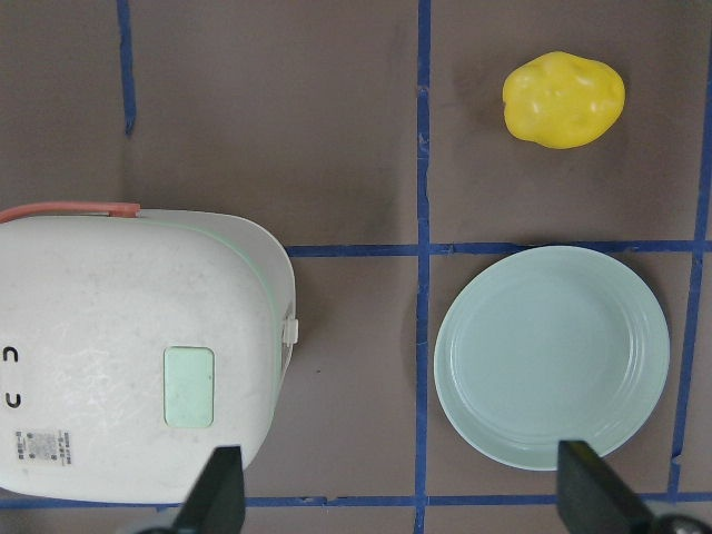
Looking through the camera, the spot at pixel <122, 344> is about 0.27 meters away.
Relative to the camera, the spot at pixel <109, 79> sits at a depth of 0.42 meters.
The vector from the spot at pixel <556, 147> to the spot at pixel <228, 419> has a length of 0.31 meters.
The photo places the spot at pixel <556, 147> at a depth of 0.41 meters.
